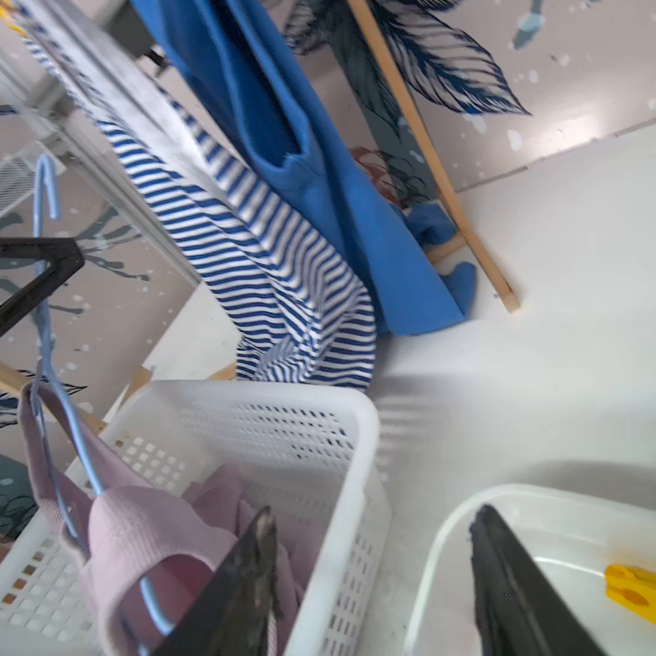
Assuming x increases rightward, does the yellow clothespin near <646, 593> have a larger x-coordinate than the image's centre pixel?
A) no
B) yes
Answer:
B
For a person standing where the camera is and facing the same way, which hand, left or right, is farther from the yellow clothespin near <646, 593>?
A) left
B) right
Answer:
A
